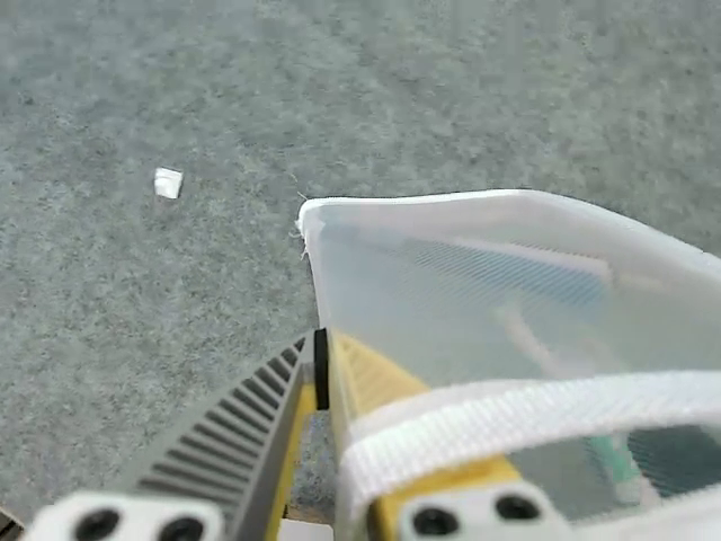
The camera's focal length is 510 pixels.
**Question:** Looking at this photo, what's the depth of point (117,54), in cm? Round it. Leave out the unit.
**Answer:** 27

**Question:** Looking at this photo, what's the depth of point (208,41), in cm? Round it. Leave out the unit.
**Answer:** 27

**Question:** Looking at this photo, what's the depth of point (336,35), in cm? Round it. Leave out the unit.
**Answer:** 28

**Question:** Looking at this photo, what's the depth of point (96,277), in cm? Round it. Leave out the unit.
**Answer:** 27

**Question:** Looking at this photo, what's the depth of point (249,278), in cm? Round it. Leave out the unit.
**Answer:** 27

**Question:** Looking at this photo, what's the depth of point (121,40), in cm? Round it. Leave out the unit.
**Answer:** 27

